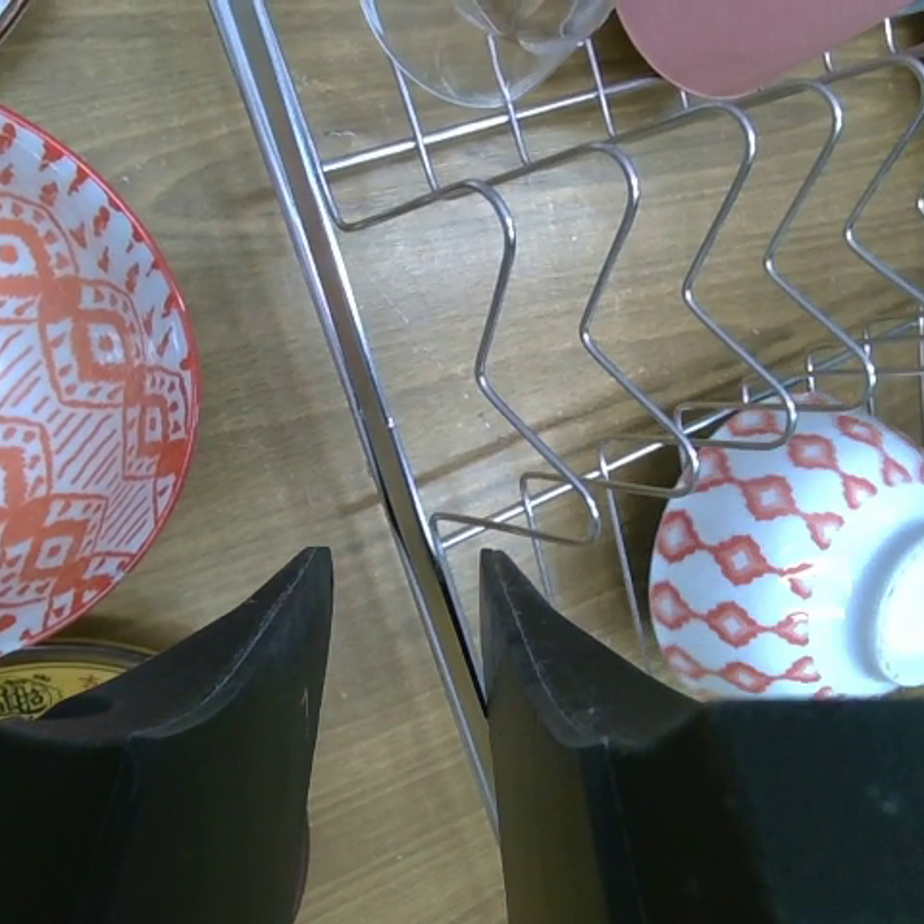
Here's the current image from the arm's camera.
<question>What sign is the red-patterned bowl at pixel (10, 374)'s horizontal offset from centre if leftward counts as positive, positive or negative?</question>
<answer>positive</answer>
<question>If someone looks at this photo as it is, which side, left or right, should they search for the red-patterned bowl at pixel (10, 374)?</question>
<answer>left</answer>
